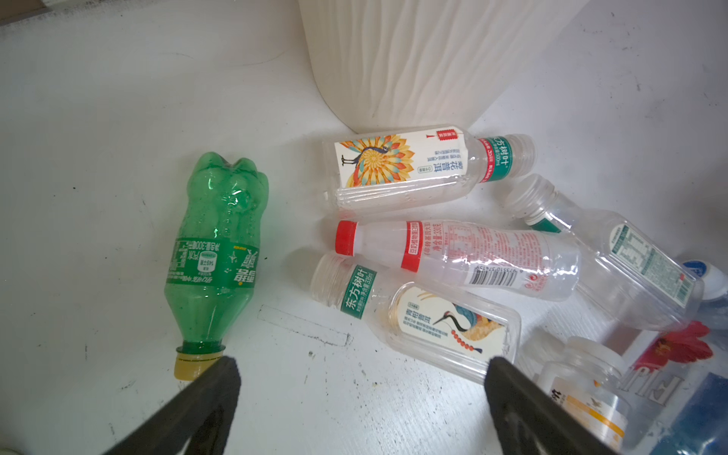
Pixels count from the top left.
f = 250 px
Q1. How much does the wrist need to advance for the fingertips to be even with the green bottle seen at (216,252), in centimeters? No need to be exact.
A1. 10 centimeters

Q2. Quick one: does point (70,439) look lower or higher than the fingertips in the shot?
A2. lower

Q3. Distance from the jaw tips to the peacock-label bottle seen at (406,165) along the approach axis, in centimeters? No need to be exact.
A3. 14 centimeters

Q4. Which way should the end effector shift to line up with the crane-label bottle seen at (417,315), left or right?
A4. right

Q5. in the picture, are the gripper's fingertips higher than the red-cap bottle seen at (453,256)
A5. no

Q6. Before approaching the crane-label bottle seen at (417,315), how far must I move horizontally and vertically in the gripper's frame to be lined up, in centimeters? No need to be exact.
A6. 4 centimeters right; 5 centimeters down

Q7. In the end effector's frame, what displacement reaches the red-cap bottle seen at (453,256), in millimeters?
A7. 76 millimeters right; 24 millimeters down; 112 millimeters forward

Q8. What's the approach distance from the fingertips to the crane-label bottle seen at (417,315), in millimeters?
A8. 78 millimeters

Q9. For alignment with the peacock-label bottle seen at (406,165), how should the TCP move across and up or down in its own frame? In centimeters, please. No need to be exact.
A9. 4 centimeters right; 4 centimeters up

